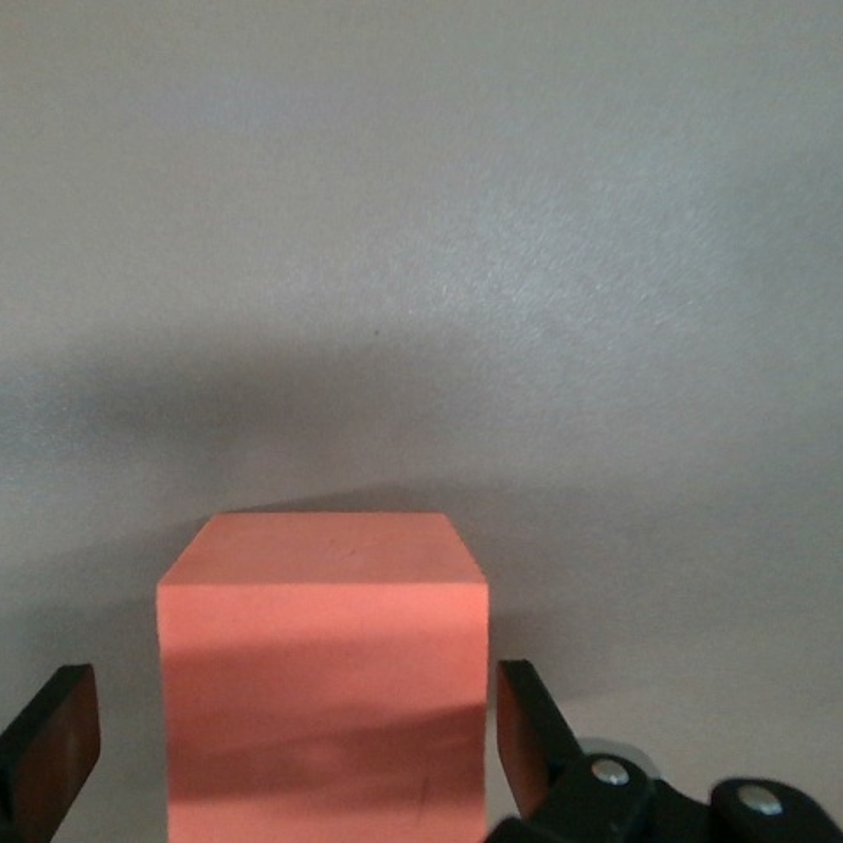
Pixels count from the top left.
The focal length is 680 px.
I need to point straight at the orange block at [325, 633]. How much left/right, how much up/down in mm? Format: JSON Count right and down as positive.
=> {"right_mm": 7, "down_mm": -25}
